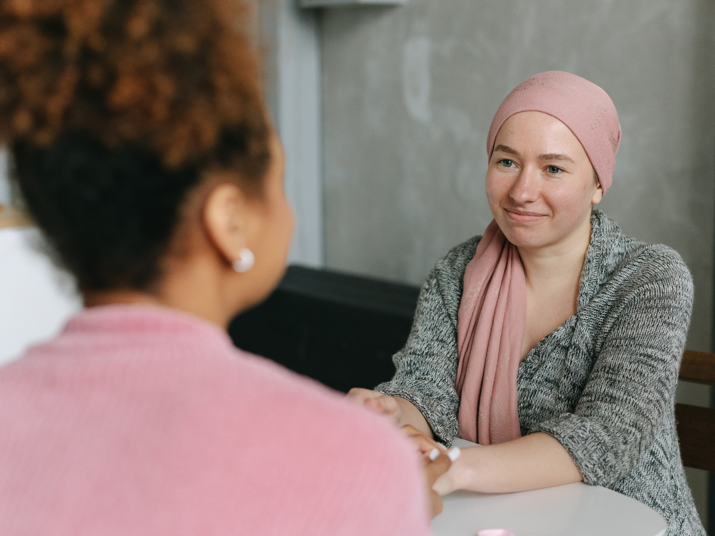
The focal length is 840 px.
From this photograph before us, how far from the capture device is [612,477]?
1280 millimetres

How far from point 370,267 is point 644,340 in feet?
7.25

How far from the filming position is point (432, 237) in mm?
3152

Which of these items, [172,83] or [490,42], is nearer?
[172,83]

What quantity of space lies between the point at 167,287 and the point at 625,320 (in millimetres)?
1015

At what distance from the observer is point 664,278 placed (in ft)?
4.67

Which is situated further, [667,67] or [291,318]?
[291,318]

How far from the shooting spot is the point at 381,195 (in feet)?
11.1

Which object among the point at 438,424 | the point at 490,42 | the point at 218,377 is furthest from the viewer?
the point at 490,42

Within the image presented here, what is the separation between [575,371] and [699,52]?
1.18 metres

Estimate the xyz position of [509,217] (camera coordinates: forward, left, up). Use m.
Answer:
(1.55, -0.28, 0.09)

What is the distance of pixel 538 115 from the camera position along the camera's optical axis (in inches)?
59.2

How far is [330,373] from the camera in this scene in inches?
122

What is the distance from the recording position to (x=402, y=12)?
316cm

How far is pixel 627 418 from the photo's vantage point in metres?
1.30

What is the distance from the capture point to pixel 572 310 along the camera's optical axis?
1549mm

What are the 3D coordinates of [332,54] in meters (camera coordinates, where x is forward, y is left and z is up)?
(3.53, 0.10, 0.90)

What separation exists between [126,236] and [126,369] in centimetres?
9

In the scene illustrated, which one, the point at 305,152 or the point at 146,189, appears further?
the point at 305,152

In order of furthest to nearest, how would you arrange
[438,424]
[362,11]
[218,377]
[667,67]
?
[362,11] > [667,67] > [438,424] > [218,377]

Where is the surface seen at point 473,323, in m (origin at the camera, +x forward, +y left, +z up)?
(1.63, -0.23, -0.11)

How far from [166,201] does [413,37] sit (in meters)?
2.73

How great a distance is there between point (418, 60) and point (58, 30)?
8.82ft
